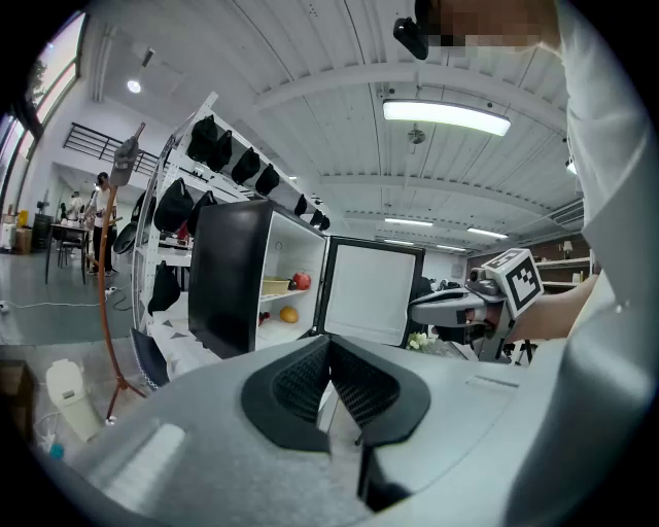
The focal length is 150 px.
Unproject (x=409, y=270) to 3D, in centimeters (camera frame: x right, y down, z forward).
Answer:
(31.8, 4.4, 57.4)

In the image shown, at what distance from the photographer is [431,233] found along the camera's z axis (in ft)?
13.228

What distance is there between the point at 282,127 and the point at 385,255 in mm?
2339

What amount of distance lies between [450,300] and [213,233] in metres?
0.595

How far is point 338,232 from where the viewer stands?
4.700m

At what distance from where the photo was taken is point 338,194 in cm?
362.4

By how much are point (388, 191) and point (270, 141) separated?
2.599 meters

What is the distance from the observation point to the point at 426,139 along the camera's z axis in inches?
61.66

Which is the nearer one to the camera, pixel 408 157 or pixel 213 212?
pixel 213 212

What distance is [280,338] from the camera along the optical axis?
0.540 meters

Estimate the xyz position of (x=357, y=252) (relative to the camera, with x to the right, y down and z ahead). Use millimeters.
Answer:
(122, -28, 650)

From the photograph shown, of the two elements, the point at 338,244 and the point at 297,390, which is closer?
the point at 297,390

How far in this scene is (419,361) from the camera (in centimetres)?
6.3

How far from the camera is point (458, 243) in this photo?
384.9 centimetres

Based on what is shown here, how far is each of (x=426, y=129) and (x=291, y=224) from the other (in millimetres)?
2219

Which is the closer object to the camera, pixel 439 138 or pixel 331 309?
pixel 331 309

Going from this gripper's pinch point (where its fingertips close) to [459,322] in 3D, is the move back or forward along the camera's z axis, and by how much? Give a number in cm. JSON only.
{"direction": "forward", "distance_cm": 5.5}

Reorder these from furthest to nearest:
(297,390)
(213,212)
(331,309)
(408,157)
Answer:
1. (408,157)
2. (331,309)
3. (213,212)
4. (297,390)

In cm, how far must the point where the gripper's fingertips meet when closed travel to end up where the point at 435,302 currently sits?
18.1

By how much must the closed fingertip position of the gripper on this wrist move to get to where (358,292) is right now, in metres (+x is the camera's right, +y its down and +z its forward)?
(0.118, 0.088, 0.527)

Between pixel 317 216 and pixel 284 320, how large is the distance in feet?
5.180

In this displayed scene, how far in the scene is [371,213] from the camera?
168.14 inches

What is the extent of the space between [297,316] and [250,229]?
49.3 centimetres

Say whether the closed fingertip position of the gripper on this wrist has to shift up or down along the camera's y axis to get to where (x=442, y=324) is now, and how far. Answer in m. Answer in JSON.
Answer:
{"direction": "down", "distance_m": 0.039}

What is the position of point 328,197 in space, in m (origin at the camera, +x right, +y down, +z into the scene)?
(0.001, -1.533, 3.673)

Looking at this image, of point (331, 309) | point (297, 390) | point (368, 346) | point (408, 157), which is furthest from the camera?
point (408, 157)

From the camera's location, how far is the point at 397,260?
59.3cm
